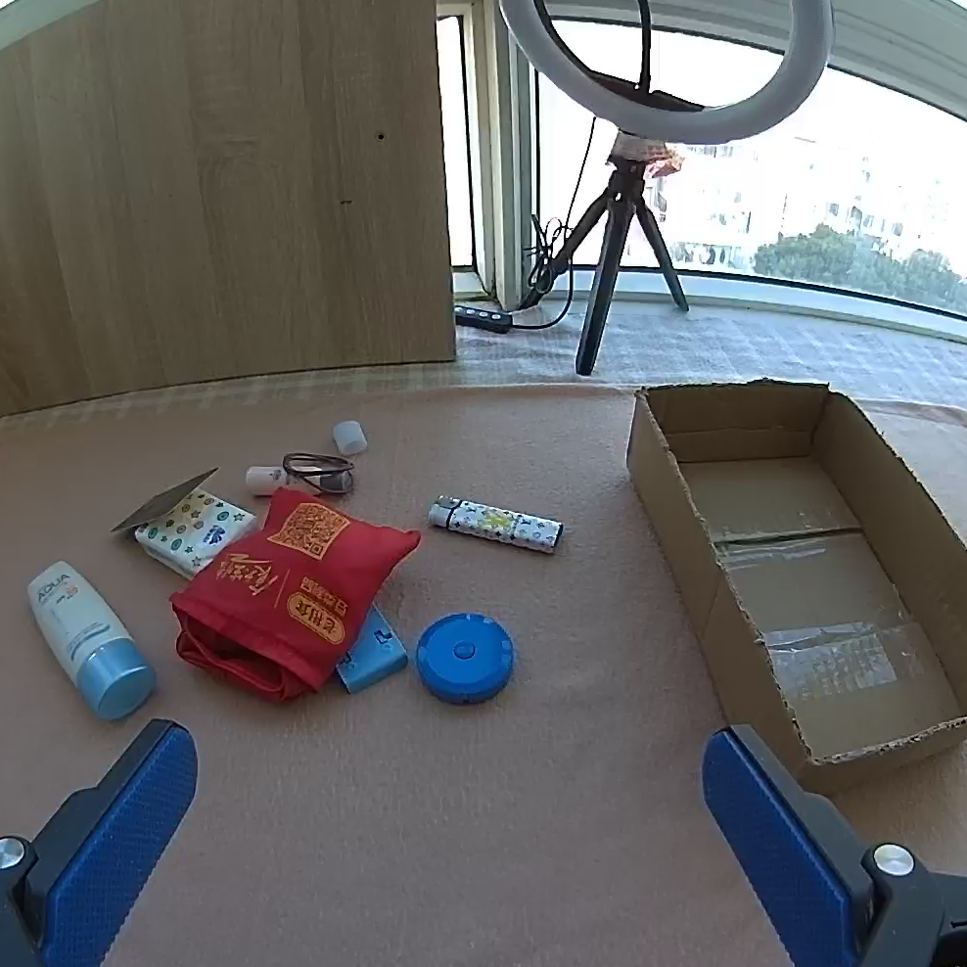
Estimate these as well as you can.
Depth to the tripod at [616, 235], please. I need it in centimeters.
~45.4 cm
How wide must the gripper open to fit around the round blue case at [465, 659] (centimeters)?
~5.2 cm
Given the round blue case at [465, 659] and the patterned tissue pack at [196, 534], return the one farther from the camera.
The patterned tissue pack
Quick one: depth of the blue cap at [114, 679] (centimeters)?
~28.7 cm
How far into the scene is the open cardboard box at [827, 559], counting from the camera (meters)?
~0.341 m
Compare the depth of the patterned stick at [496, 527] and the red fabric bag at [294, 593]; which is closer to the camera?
The red fabric bag
